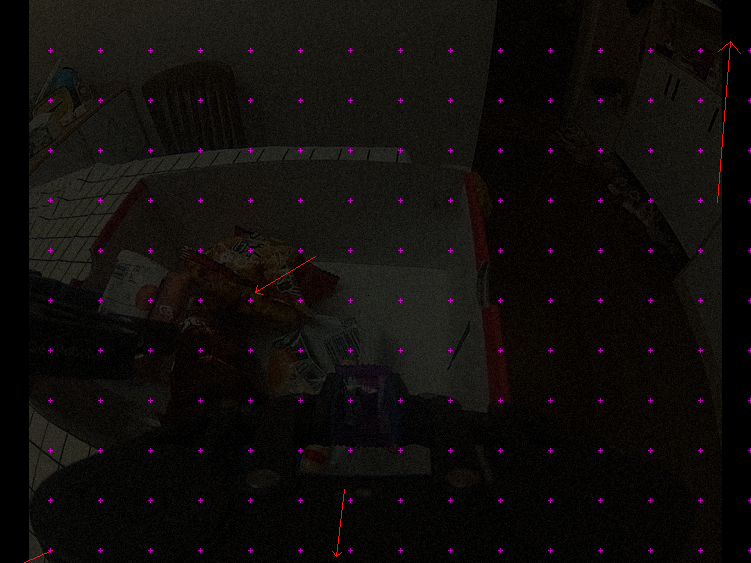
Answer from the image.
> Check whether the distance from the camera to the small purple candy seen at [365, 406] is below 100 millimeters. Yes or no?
No
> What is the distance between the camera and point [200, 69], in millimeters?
829 millimeters
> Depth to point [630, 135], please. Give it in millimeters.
1526 millimeters
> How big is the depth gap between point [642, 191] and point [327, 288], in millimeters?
1285 millimeters
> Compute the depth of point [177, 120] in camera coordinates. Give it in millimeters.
1014 millimeters
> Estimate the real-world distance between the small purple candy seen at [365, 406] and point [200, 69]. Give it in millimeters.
1159 millimeters
